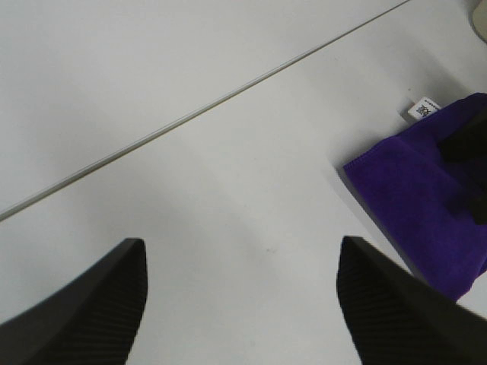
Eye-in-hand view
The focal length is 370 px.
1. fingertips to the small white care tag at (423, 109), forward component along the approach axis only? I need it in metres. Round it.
The small white care tag at (423, 109) is 0.28 metres ahead.
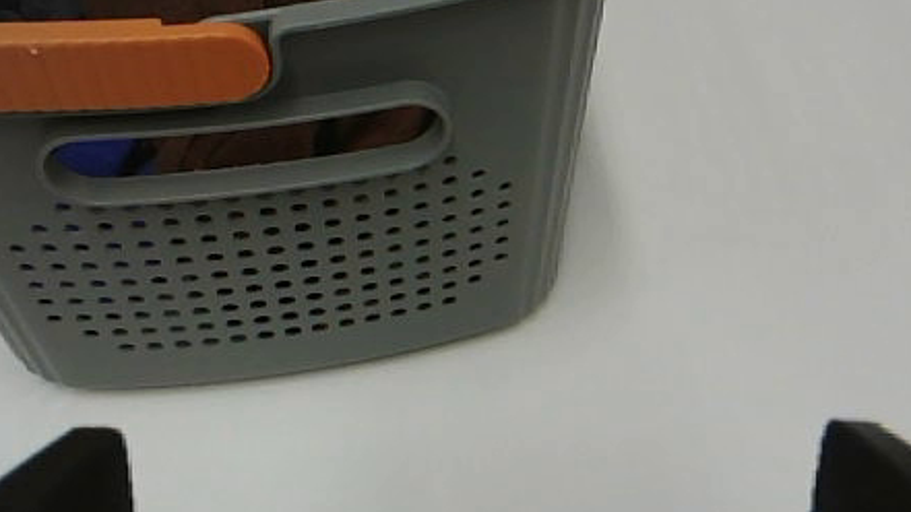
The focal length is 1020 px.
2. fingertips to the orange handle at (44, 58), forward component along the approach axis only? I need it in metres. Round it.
The orange handle at (44, 58) is 0.16 metres ahead.
